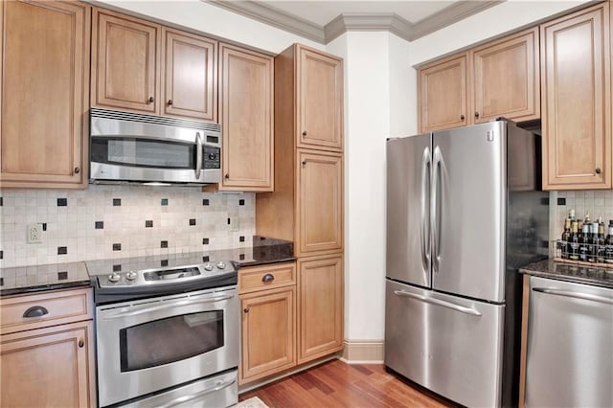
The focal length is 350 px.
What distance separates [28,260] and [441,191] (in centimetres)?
260

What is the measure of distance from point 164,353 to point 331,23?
8.90 ft

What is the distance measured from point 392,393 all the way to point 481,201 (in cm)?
141

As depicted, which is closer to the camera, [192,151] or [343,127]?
[192,151]

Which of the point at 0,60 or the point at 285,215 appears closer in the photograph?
the point at 0,60

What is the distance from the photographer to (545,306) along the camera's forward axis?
76.4 inches

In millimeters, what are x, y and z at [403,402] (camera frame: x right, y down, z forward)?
(631, 1290, 2246)

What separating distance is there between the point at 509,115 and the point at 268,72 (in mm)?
1798

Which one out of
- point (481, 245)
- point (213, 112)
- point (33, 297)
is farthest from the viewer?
point (213, 112)

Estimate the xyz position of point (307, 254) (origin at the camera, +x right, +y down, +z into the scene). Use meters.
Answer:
(0.01, 0.38, 2.61)

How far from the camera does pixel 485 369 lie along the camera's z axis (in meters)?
2.02

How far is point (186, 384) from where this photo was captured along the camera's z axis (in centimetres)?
204

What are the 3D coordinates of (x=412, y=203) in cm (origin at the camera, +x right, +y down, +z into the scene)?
(74, 0, 241)

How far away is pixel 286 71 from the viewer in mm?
2652

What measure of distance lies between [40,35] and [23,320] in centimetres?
152

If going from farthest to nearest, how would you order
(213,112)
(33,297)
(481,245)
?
(213,112)
(481,245)
(33,297)

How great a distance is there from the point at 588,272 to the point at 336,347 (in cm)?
175

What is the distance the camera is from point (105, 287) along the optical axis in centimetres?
176

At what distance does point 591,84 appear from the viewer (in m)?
2.07

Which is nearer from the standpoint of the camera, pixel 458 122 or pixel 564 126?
pixel 564 126

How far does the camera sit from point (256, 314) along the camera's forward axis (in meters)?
2.36

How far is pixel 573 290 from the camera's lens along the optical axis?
6.00 feet

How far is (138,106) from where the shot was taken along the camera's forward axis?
219cm
